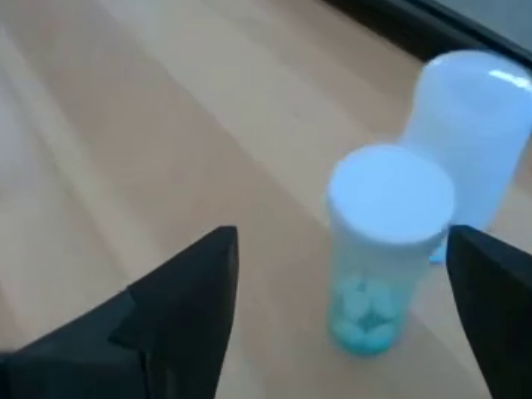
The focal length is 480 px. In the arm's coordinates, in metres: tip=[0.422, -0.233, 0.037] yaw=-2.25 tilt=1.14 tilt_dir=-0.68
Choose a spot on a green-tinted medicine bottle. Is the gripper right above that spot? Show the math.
Green-tinted medicine bottle: pixel (373, 264)
Spot straight below the gripper: (354, 244)
Error right in the picture ~ 0.003 m
Error up in the picture ~ -0.007 m
Picture right, in the arm's axes = (cos(yaw), sin(yaw)) = (cos(-2.25), sin(-2.25)) = (-0.628, -0.778)
Picture up, in the arm's axes = (-sin(yaw), cos(yaw)) = (0.778, -0.628)
Move = error right * picture right + error up * picture up = 0.003 * (-0.628, -0.778) + (-0.007) * (0.778, -0.628) = (-0.007, 0.002) m
Goal = tip + move = (0.422, -0.233) + (-0.007, 0.002) = (0.415, -0.231) m
Distance to move = sqrt((-0.007)**2 + 0.002**2) = 0.007 m
Lined up (within 0.02 m)? 0.007 < 0.02, so yes
